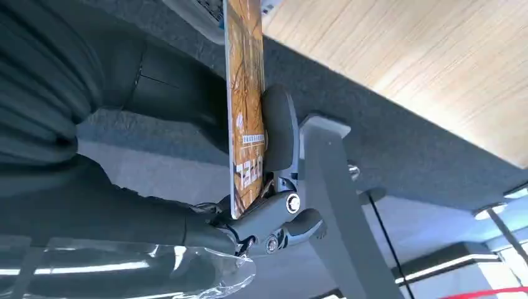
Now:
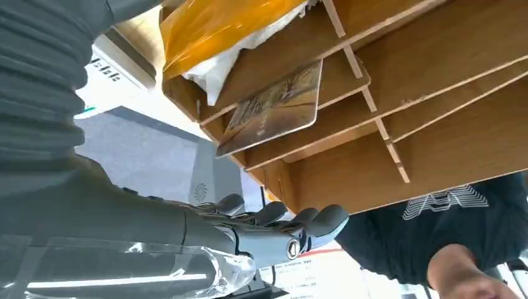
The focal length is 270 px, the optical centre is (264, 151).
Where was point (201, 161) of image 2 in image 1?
[313, 193]
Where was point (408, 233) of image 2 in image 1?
out of view
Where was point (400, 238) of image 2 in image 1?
out of view
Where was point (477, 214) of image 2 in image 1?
out of view
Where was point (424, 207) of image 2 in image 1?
out of view
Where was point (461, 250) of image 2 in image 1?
out of view
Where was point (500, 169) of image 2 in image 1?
out of view
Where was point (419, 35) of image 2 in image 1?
out of view
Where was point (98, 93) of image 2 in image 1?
out of view
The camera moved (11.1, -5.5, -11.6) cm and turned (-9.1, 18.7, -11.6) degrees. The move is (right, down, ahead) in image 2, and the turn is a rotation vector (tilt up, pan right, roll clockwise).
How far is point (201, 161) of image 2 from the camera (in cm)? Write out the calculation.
In image 1: (313, 193)
Lens distortion: small
Corrected for the turn = (313, 193) rotated by (9.1, -18.7, 11.6) degrees = (219, 150)
Shift in x = 219 - 201 = 18 px
Pixels from centre = 219 - 264 = -45 px
Depth = (focal length * move right - pixels from centre * move ahead) / shift = (270 * 11.1 - (-45) * (-11.6)) / 18 = (2997 - 522) / 18 = 2475 / 18 = 137.5 cm
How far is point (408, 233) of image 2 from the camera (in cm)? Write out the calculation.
In image 1: out of view, so can't triangulate
Estimated depth ≈ 72.7 cm
